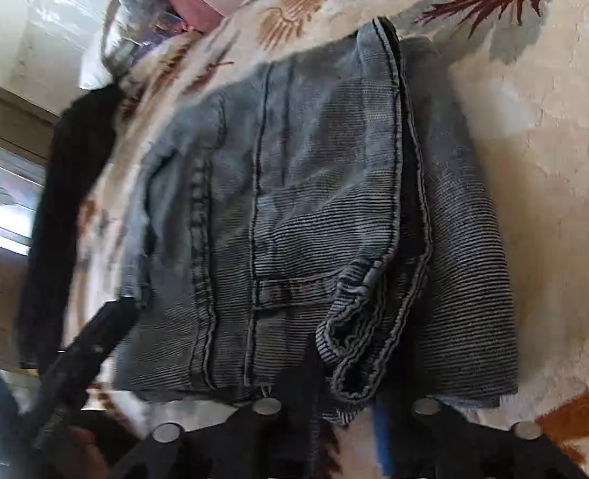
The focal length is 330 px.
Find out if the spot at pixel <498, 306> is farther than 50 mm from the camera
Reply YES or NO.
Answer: YES.
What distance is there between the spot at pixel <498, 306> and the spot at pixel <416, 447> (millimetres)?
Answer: 53
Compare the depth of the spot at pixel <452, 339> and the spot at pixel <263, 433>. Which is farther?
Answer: spot at pixel <452, 339>
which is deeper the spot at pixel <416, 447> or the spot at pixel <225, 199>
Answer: spot at pixel <225, 199>
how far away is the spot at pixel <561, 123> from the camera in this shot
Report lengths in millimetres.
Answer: 101
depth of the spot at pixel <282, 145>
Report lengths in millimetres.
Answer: 154
